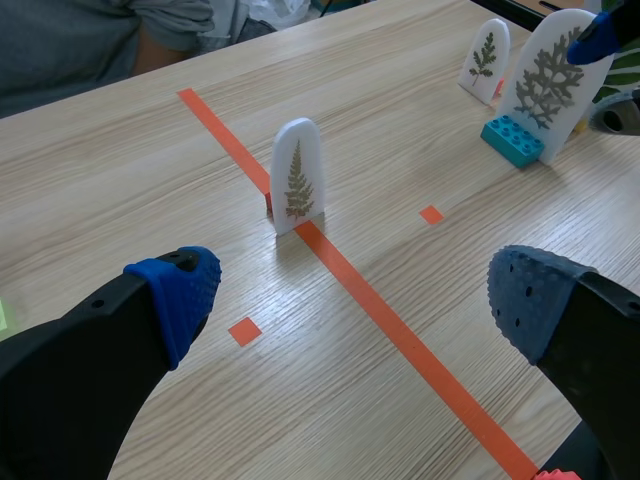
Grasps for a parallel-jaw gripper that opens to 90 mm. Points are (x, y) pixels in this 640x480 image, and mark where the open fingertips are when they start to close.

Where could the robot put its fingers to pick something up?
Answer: [[265, 167], [328, 145]]

